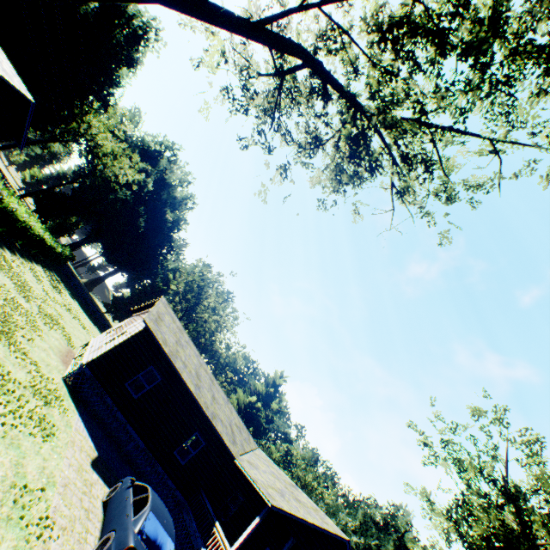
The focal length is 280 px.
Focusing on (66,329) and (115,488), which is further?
(66,329)

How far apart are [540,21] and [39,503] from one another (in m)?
17.3

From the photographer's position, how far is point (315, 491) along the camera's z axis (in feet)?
211

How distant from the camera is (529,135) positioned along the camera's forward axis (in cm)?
885

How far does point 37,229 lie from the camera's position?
918 inches

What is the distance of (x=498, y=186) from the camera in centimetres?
1070

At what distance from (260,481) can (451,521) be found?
2034 cm

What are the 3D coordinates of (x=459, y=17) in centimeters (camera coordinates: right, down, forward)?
(584, -815, 871)

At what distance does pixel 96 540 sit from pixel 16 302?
12438mm

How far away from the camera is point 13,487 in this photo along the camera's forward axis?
20.3 feet

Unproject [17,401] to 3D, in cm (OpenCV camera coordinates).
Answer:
(-803, 395, 858)

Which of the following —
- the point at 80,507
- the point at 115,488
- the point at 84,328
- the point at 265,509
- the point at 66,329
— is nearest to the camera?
the point at 80,507

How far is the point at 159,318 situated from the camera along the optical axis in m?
17.0

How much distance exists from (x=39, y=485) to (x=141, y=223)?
5563cm

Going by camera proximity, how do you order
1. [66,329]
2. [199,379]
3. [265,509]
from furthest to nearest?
[66,329] → [199,379] → [265,509]

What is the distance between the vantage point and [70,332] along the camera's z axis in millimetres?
22391

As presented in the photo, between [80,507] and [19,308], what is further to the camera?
[19,308]

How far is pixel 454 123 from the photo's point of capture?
8734mm

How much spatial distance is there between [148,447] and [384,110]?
1996cm

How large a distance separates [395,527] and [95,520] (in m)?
59.8

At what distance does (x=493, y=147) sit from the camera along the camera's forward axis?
10.8 metres

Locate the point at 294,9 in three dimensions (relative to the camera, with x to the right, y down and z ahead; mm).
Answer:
(520, -7125, 7391)

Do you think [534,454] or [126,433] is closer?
[126,433]
